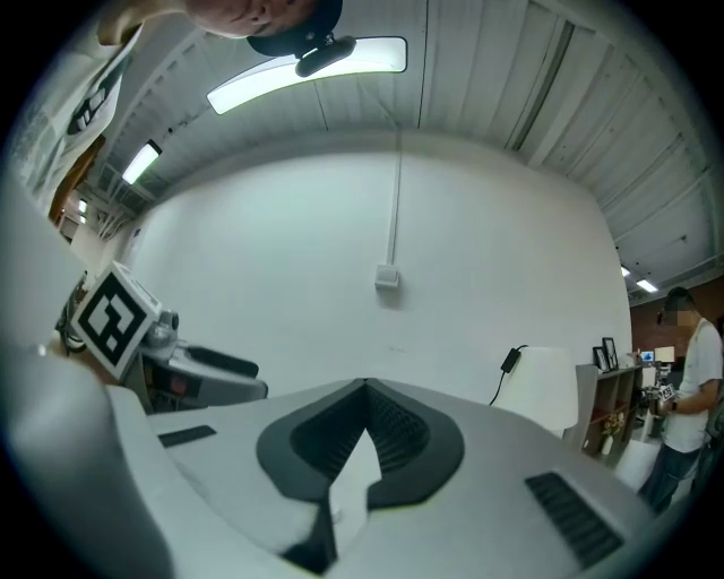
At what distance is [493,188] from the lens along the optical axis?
0.77 metres

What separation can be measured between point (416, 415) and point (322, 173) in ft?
3.78

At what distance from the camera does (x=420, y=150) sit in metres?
0.88

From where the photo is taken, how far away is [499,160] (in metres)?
0.84

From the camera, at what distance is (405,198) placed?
0.78 meters

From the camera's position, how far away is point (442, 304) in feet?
2.08

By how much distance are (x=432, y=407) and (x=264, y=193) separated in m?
1.25

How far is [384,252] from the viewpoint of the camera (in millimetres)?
710

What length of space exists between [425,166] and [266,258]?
40.09 inches

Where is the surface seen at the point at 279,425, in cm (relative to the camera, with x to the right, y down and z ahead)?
(-3.2, 5.1, 5.2)

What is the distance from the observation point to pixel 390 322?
634mm

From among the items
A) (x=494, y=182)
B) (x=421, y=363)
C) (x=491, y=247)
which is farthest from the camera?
(x=494, y=182)

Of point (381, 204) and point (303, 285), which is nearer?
point (303, 285)

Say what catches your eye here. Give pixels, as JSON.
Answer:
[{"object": "lamp", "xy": [543, 390]}]

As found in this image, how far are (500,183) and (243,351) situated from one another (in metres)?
1.67

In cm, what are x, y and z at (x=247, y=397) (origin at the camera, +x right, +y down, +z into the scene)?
(-11.2, 10.1, 13.0)

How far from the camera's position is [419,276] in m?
0.67

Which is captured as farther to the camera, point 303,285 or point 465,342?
point 303,285
